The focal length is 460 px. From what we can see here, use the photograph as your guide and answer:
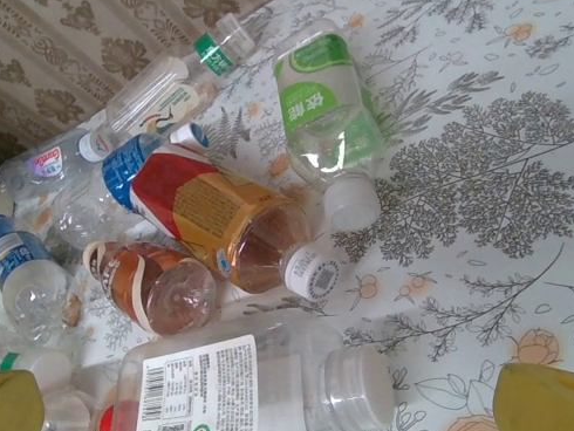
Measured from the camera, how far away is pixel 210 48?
426 mm

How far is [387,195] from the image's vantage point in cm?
30.4

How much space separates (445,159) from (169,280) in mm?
194

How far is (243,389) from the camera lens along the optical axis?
0.236 m

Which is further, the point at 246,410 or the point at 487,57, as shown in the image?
the point at 487,57

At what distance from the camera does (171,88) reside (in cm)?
43.2

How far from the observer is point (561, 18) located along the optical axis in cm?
29.4

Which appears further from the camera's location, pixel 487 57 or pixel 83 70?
pixel 83 70

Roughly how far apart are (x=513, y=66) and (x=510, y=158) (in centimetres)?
6.9

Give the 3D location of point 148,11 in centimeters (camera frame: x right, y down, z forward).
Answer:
(-16.4, -24.2, 52.9)

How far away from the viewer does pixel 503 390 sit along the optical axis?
0.308 feet

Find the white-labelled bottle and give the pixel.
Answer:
(224, 401)

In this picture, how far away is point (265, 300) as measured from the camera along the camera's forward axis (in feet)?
1.042

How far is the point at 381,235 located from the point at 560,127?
0.117 metres

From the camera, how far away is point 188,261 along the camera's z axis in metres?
0.307

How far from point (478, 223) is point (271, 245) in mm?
119

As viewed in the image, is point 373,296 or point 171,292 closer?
point 373,296

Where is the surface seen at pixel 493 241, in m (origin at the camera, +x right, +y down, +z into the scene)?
(0.112, 0.014, 0.255)
